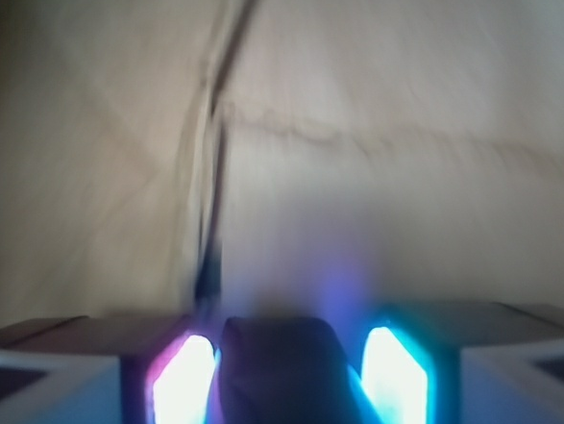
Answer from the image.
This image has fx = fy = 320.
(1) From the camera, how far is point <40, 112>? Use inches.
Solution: 3.5 in
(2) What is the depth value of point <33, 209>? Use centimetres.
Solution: 9.0 cm
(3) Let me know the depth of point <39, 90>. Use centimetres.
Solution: 9.0 cm
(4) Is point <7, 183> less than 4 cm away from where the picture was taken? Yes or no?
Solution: No
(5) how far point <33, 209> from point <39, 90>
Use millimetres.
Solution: 36 mm
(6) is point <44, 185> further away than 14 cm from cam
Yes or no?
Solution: No
